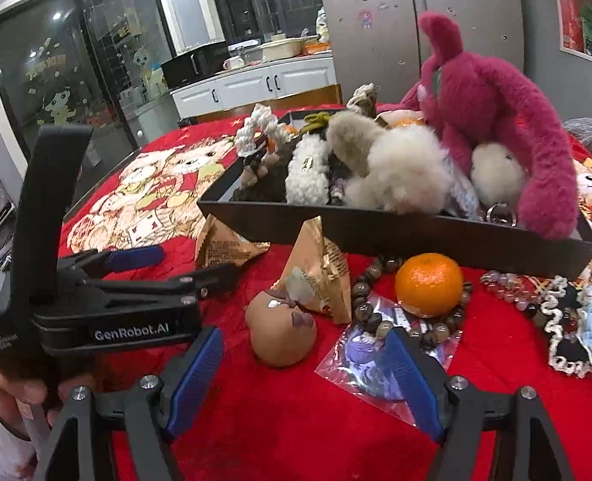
In this image, is the black tray at x=458, y=234 over 0.2 metres away from the camera?
a: No
b: Yes
a
What's the distance to the surface at x=105, y=398 from the camera position?
a: 0.122 metres
b: 0.060 metres
c: 0.029 metres
b
Next, the distance between the surface at x=105, y=398 and the purple plastic bag at x=372, y=355.
a: 0.873 metres
b: 0.123 metres
c: 0.236 metres
d: 0.454 metres
b
How far off is the brown egg-shaped toy at x=281, y=333 from whoever took this picture?
a: 0.059 metres
b: 0.121 metres
b
how far the magenta plush rabbit at x=489, y=105 from the black tray at x=458, y=234
a: 0.021 metres
b: 0.107 metres
c: 0.062 metres
d: 0.036 metres
b
For the magenta plush rabbit at x=489, y=105 and the surface at x=321, y=461, whose distance to the camera is larger?
a: the magenta plush rabbit at x=489, y=105
b: the surface at x=321, y=461
a
